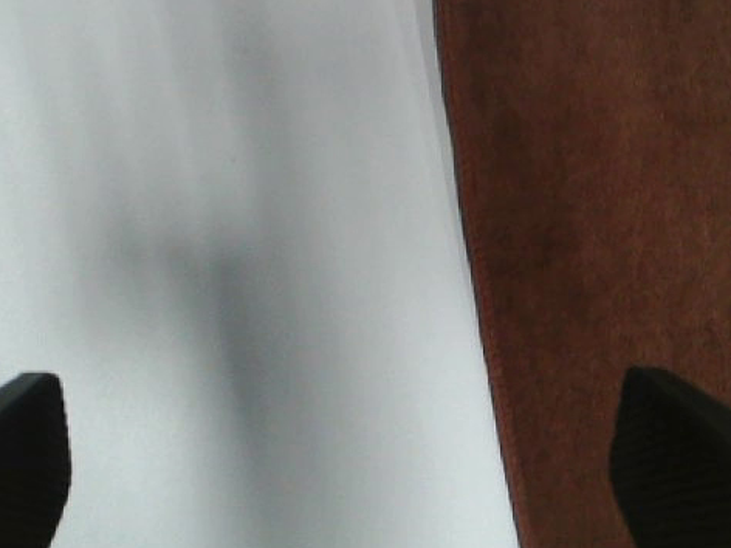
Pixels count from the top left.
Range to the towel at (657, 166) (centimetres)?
23.9
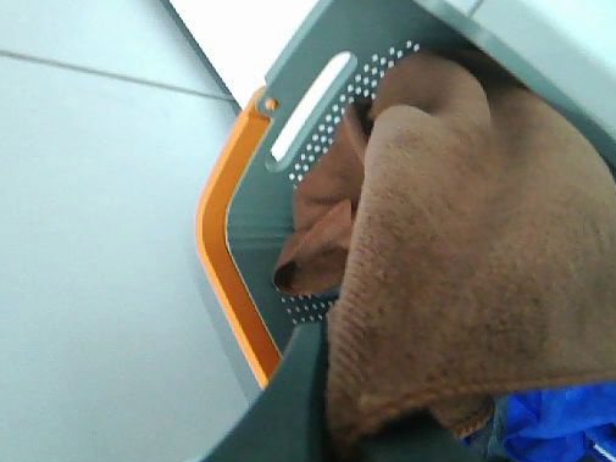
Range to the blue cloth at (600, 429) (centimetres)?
39.1
